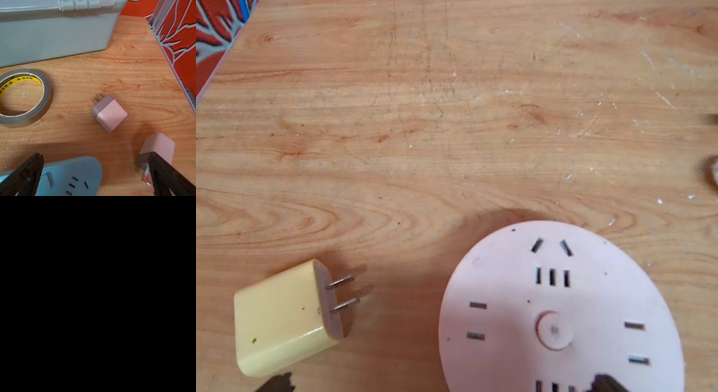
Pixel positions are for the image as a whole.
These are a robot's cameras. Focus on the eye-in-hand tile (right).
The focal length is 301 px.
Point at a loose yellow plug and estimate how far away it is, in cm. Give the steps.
Pixel: (286, 318)
Edge pixels: (274, 275), (309, 356)
Span in pixels = √((309 - 274)² + (356 - 275)²) = 88 px
Real span ≈ 4.3 cm
Depth = focal length × real span / span in pixels = 301 × 4.3 / 88 = 14.7 cm
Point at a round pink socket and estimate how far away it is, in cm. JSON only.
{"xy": [560, 350], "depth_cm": 11.8}
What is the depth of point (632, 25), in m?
0.25
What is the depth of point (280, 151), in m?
0.23
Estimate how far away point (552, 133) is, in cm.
20.7
